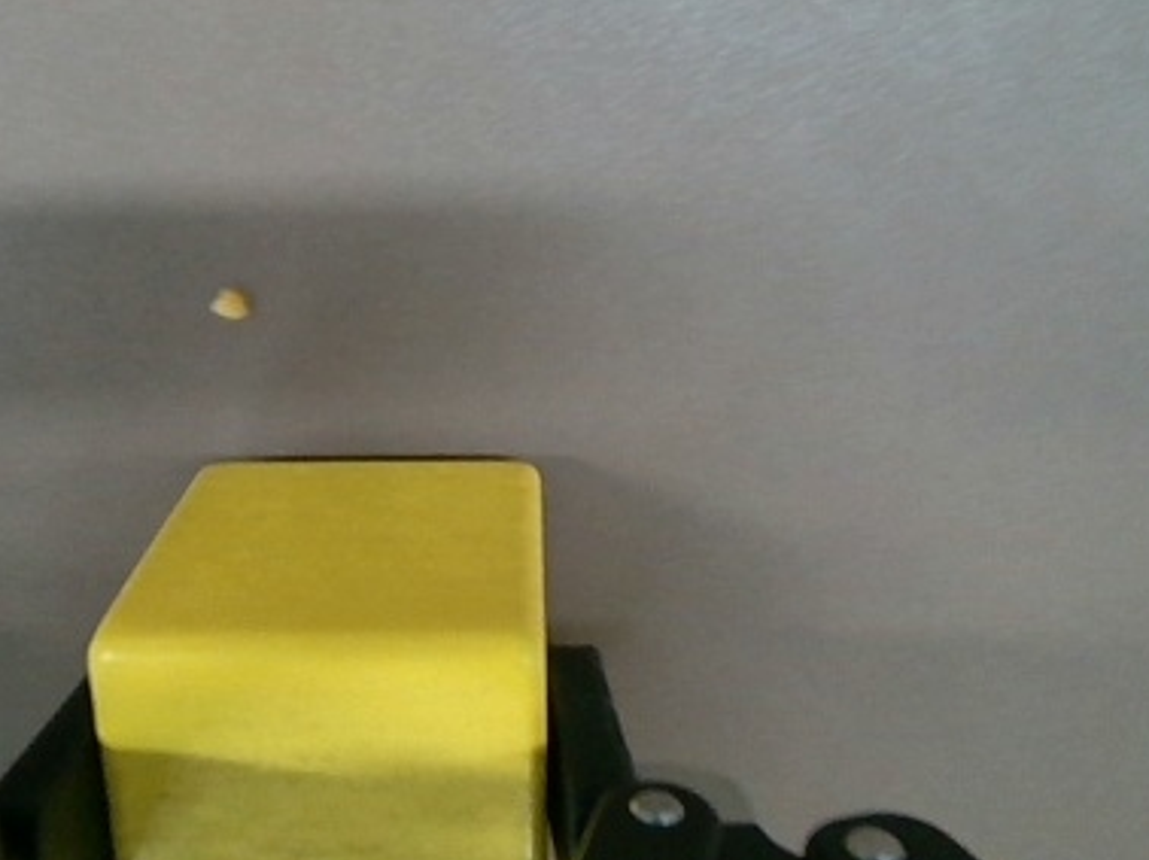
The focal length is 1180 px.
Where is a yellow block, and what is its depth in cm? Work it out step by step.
Pixel: (314, 660)
Opposite edges: (98, 732), (545, 732)
Span in the image = 545 - 98 = 447 px
Physical span: about 4.8 cm
Depth = focal length * physical span / span in the image = 1180 * 4.8 / 447 = 12.7 cm
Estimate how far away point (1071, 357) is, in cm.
16.5
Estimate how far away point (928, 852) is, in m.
0.10
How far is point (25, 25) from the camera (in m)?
0.17
